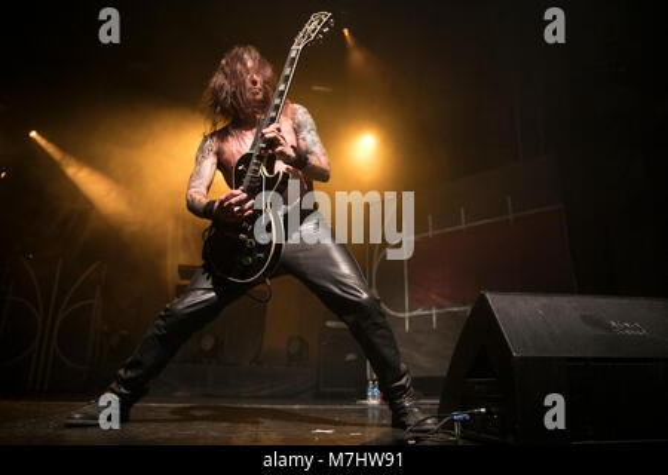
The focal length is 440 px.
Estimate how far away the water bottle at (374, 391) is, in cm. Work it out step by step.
Endpoints: (374, 380), (370, 405)
True size ≈ 30.0 cm
Size in the image = √((374 - 370)² + (405 - 380)²) = 25 px
Distance from the camera = focal length × true size / size in the image = 440 × 30.0 / 25 = 528.0 cm
